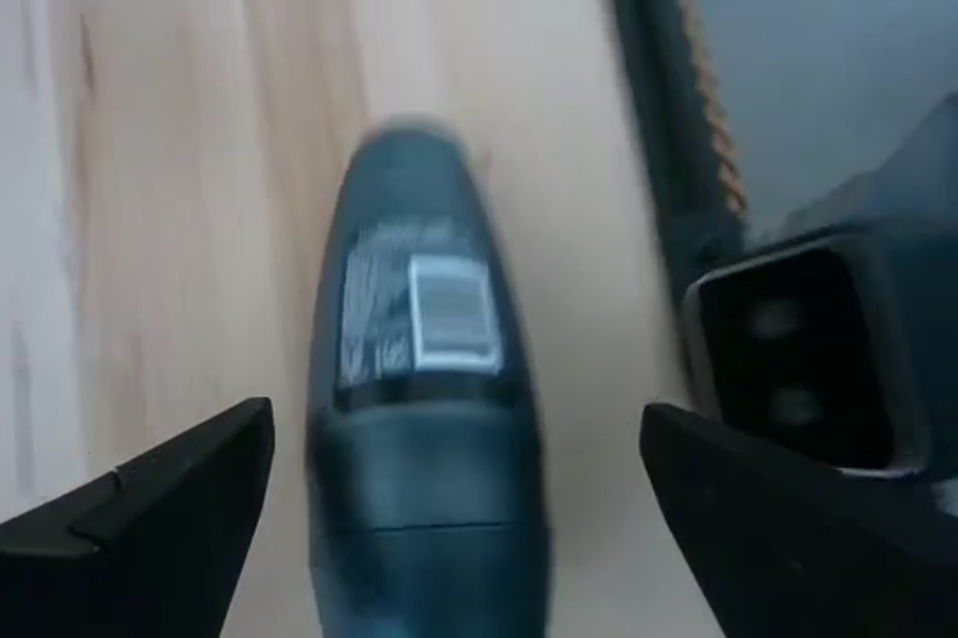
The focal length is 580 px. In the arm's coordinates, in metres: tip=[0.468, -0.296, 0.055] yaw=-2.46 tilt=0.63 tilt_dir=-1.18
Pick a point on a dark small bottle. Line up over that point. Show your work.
Dark small bottle: pixel (421, 371)
Spot straight below the gripper: (460, 425)
Error right in the picture ~ -0.013 m
Error up in the picture ~ 0.006 m
Picture right, in the arm's axes = (cos(yaw), sin(yaw)) = (cos(-2.46), sin(-2.46)) = (-0.777, -0.630)
Picture up, in the arm's axes = (-sin(yaw), cos(yaw)) = (0.630, -0.777)
Move = error right * picture right + error up * picture up = -0.013 * (-0.777, -0.630) + 0.006 * (0.630, -0.777) = (0.014, 0.004) m
New position = tip + move = (0.468, -0.296) + (0.014, 0.004) = (0.482, -0.292) m
Distance to move = sqrt(0.014**2 + 0.004**2) = 0.015 m
Lined up before moving (within 0.02 m)? 0.015 < 0.02, so yes
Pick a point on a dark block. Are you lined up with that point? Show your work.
Dark block: pixel (811, 355)
Spot straight below the gripper: (460, 425)
Error right in the picture ~ 0.065 m
Error up in the picture ~ 0.013 m
Picture right, in the arm's axes = (cos(yaw), sin(yaw)) = (cos(-2.46), sin(-2.46)) = (-0.777, -0.630)
Picture up, in the arm's axes = (-sin(yaw), cos(yaw)) = (0.630, -0.777)
Move = error right * picture right + error up * picture up = 0.065 * (-0.777, -0.630) + 0.013 * (0.630, -0.777) = (-0.042, -0.051) m
New position = tip + move = (0.468, -0.296) + (-0.042, -0.051) = (0.426, -0.347) m
Distance to move = sqrt((-0.042)**2 + (-0.051)**2) = 0.066 m
Lined up (within 0.02 m)? 0.066 >= 0.02, so no
